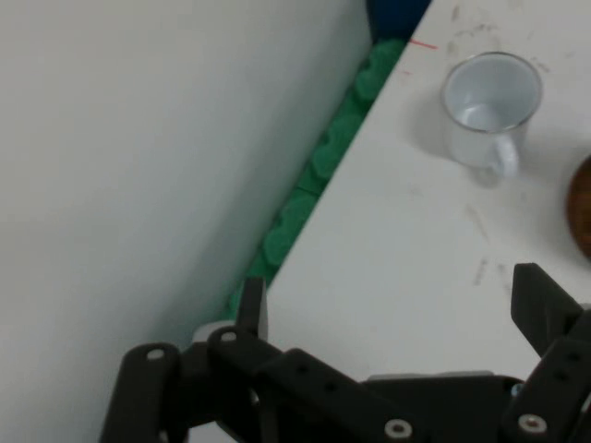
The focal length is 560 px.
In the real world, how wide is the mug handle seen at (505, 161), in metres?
About 0.021 metres, judging by the image.

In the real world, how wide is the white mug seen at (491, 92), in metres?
About 0.078 metres, judging by the image.

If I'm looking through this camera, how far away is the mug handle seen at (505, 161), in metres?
The camera is 0.496 metres from the mug handle seen at (505, 161).

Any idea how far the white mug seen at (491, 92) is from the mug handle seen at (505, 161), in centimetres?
approx 9.9 centimetres

